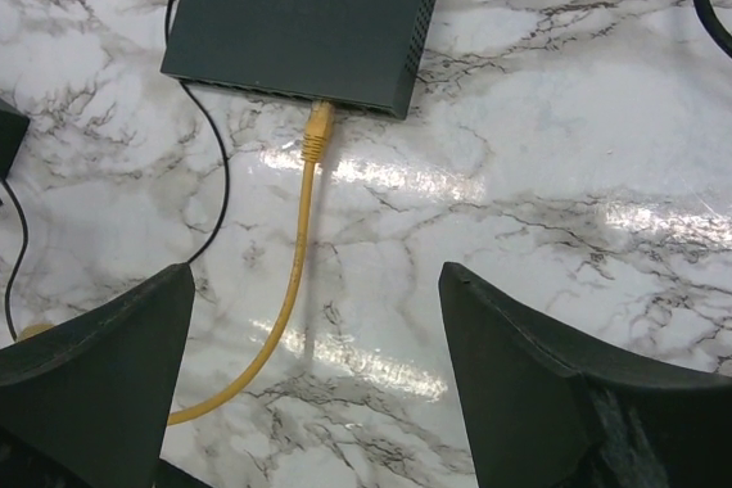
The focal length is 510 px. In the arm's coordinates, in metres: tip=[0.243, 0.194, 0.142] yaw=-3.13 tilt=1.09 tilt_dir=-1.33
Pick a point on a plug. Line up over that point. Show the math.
Plug: pixel (319, 131)
Going straight down, the gripper lands at: (421, 284)
Gap right in the image ≈ -0.048 m
Gap up in the image ≈ 0.084 m
Image right, in the arm's axes = (cos(yaw), sin(yaw)) = (cos(-3.13), sin(-3.13)) = (-1.000, -0.012)
Image up, in the arm's axes = (-sin(yaw), cos(yaw)) = (0.012, -1.000)
Move = gap right · image right + gap up · image up = -0.048 · (-1.000, -0.012) + 0.084 · (0.012, -1.000) = (0.049, -0.083) m
New position = tip + move = (0.243, 0.194) + (0.049, -0.083) = (0.292, 0.111) m
Length of the move = √(0.049² + (-0.083)²) = 0.096 m
Lined up before the move (within 0.02 m)? 0.096 ≥ 0.02, so no
